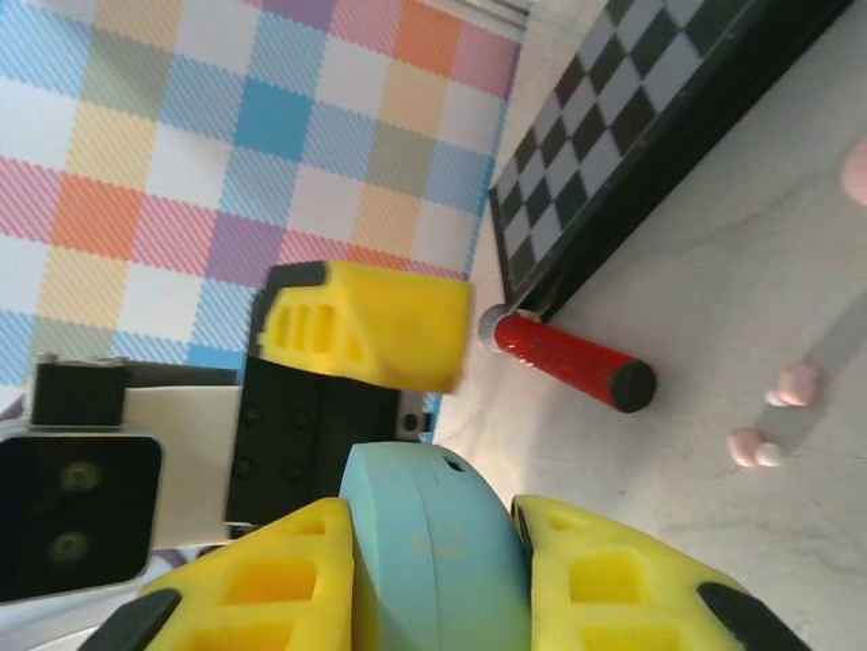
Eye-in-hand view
Pick the farther one: the red cylinder at pixel column 569, row 360 or the case at pixel column 434, row 541. red cylinder
The red cylinder at pixel column 569, row 360 less wide than 0.62 inches? No.
